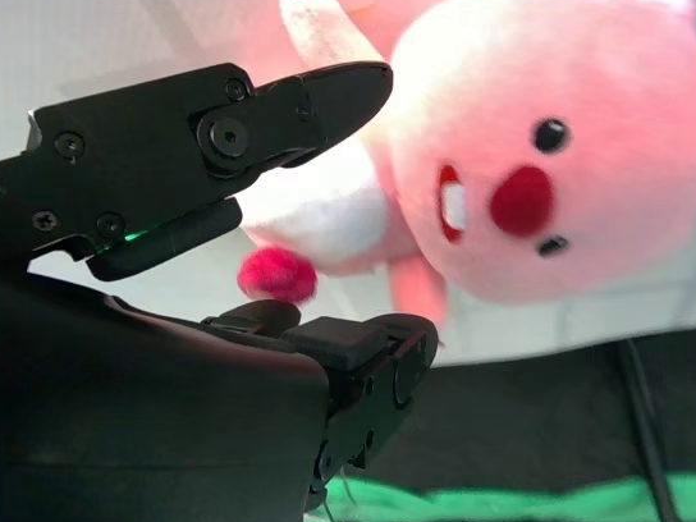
Input: Could you estimate how far the point at (101, 13) is from the camera? Tell me briefly.
Output: The distance between the lens and the point at (101, 13) is 0.195m.
Input: Could you estimate how far the point at (4, 5) is from the camera? Tell me briefly.
Output: The distance between the lens and the point at (4, 5) is 0.191m.
Input: Could you estimate how far the point at (207, 163) is from the camera? Tell me briefly.
Output: The distance between the lens and the point at (207, 163) is 0.084m.
Input: Could you estimate how far the point at (9, 250) is from the camera? Tell me briefly.
Output: The distance between the lens and the point at (9, 250) is 0.063m.
Input: Could you estimate how far the point at (8, 192) is from the camera? Tell me briefly.
Output: The distance between the lens and the point at (8, 192) is 0.062m.
Input: Could you estimate how far the point at (659, 266) is from the camera? Tell me briefly.
Output: The distance between the lens and the point at (659, 266) is 0.356m.
Input: Along the viewing direction, how far away is the point at (3, 193)? Tell me briefly.
Output: Looking through the camera, the point at (3, 193) is about 0.061m away.
